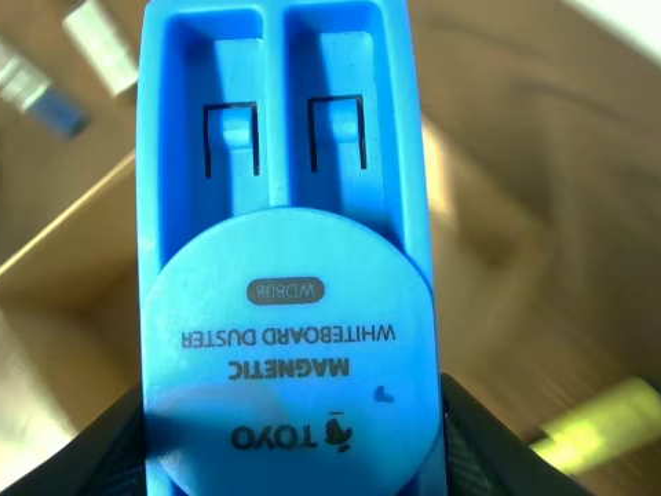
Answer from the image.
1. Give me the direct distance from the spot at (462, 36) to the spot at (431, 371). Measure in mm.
Straight line: 372 millimeters.
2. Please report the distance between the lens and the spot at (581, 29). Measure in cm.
About 38.0 centimeters from the camera.
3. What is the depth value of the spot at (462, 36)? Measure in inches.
Roughly 14.8 inches from the viewpoint.
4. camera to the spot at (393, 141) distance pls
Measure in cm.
The spot at (393, 141) sits about 8.2 centimeters away.
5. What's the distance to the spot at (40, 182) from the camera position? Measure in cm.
33.5 centimeters or so.
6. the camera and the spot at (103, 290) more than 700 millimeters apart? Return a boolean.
False
